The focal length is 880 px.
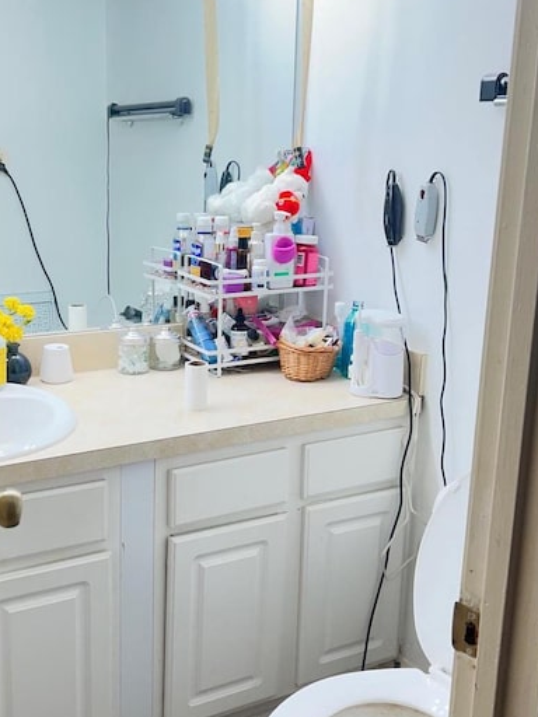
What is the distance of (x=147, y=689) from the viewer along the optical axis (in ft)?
6.55

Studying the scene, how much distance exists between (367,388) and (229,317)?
0.44 meters

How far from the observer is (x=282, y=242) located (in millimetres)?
2317

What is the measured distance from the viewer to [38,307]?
226 cm

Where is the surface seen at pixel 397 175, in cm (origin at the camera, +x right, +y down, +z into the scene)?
(32, -46, 220)

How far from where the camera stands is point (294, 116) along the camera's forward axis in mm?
2482

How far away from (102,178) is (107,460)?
0.83 m

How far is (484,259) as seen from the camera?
1.99m

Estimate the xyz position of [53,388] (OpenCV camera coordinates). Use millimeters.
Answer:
(-530, 74, 2156)

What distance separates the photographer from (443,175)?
6.79 feet

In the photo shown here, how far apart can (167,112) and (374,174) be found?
58 centimetres

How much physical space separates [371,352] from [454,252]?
0.31 m

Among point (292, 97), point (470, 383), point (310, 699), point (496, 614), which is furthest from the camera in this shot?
point (292, 97)

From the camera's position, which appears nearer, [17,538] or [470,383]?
[17,538]

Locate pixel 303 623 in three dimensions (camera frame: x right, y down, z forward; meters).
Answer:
(0.08, 0.64, 2.17)

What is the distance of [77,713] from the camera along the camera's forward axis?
6.29ft

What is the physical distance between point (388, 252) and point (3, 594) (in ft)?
4.02

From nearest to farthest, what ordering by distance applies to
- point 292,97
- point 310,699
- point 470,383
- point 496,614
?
point 496,614 < point 310,699 < point 470,383 < point 292,97

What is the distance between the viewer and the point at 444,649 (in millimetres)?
1767

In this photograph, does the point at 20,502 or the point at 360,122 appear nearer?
the point at 20,502

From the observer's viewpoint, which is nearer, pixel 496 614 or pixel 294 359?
pixel 496 614

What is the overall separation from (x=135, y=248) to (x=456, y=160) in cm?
88

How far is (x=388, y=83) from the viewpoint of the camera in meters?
2.19
